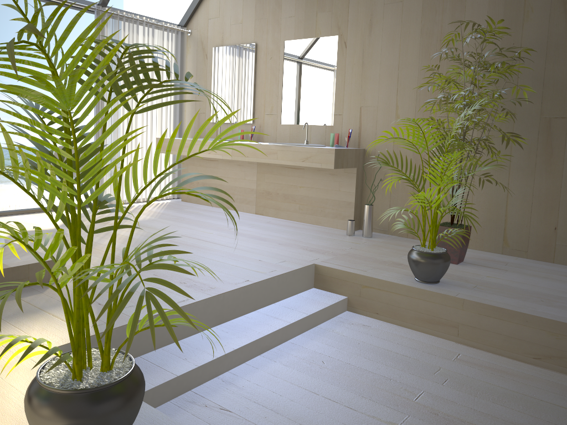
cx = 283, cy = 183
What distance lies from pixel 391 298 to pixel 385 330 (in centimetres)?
21

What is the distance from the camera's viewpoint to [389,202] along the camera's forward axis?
448cm

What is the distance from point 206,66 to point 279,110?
1236mm

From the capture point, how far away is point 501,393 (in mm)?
2256

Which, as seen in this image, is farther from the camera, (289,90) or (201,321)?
(289,90)

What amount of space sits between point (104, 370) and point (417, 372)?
1.66m

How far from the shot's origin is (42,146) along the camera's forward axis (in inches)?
50.1

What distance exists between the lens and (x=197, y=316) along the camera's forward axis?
2531 millimetres

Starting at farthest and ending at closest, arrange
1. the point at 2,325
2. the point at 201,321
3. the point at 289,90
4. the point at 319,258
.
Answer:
the point at 289,90 > the point at 319,258 > the point at 201,321 > the point at 2,325

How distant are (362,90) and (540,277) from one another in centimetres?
222

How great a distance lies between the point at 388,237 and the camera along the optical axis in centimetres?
437

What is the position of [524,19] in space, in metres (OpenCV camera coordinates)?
(1.83, -1.25, 3.72)

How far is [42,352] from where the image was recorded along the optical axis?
1244mm

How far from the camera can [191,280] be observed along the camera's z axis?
2.88 meters

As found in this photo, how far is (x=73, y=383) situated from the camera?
123 centimetres

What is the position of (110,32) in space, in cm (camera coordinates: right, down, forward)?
(-182, -158, 515)

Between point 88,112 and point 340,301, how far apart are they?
8.06 ft

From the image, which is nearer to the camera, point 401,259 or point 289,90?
point 401,259

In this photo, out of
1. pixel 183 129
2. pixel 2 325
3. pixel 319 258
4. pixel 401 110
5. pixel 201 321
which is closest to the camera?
pixel 2 325

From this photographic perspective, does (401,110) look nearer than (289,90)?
Yes

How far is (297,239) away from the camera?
414 centimetres

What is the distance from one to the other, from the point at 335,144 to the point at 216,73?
195 cm

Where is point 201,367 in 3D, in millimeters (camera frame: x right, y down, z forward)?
(-367, 831, 2205)
